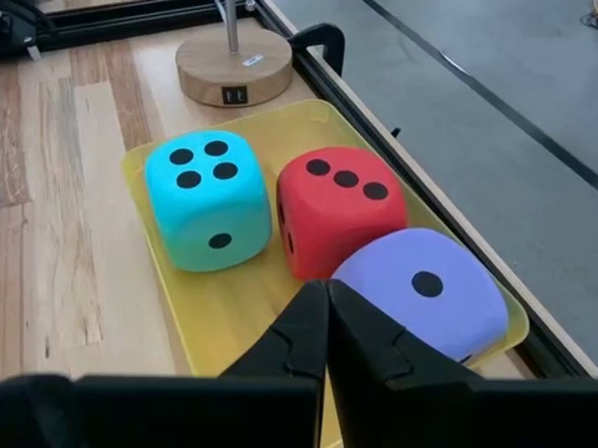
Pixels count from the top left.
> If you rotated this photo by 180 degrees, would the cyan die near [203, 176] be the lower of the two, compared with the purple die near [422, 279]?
yes
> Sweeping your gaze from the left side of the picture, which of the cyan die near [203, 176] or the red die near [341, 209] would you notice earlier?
the cyan die
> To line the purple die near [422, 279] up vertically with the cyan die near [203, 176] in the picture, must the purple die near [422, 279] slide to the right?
no
